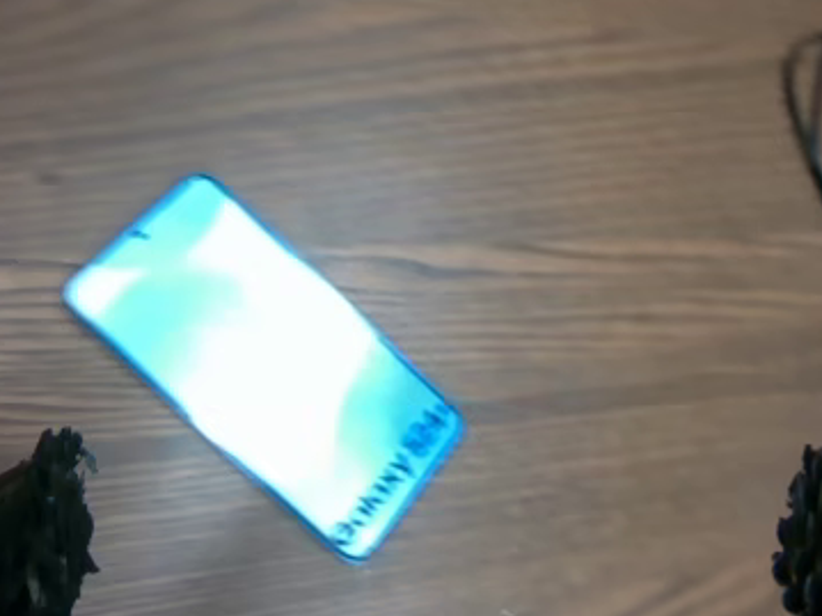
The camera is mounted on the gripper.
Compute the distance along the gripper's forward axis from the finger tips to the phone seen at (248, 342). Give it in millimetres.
178 mm.

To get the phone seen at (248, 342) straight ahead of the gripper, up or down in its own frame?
Down.

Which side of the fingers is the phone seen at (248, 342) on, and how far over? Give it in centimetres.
7.9 cm left.

